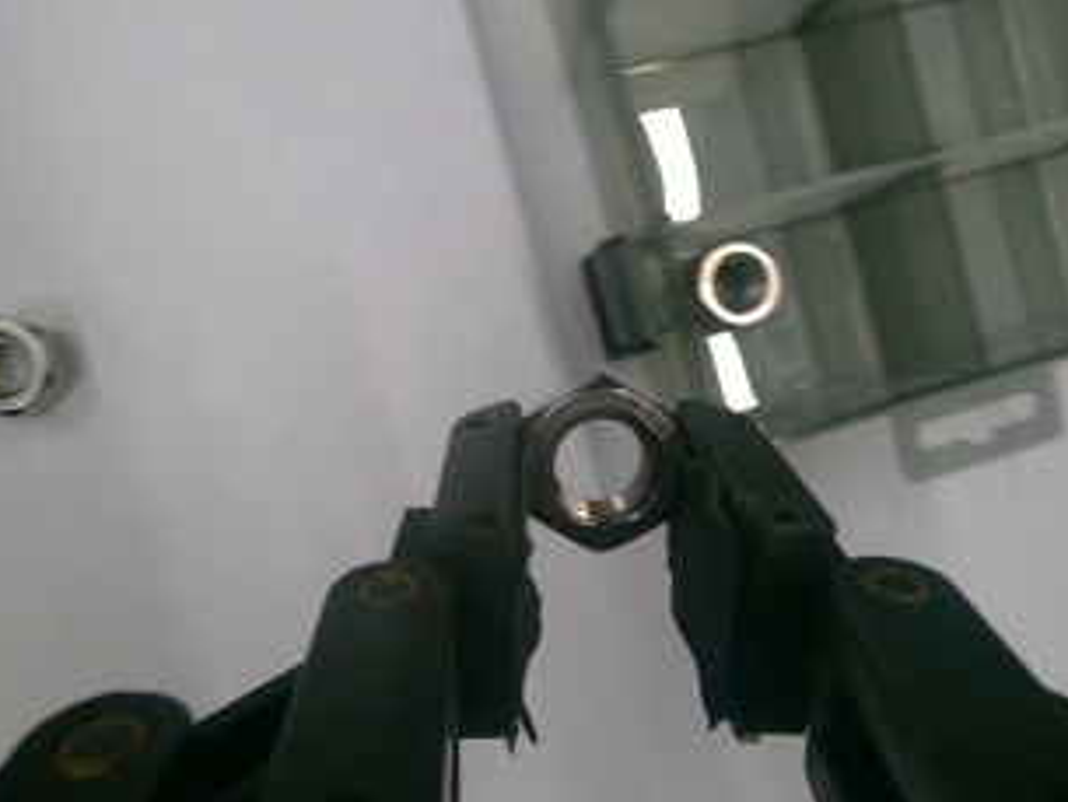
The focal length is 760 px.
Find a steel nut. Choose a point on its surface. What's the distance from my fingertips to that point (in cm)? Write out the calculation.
Where the fingertips would meet: pixel (594, 461), depth ≈ 11.2 cm
Steel nut: pixel (8, 379), depth ≈ 17.3 cm
Forward = object depth − fingertip depth = 17.3 − 11.2 = 6.1 cm
Right of the fingertips ≈ -12.9 cm
Down from the fingertips ≈ -1.5 cm
Total distance = √(forward² + right² + down²) = √(6.1² + (-12.9)² + (-1.5)²) = 14.3 cm
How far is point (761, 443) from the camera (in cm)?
9.1
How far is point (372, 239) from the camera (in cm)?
18.7
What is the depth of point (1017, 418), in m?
0.176
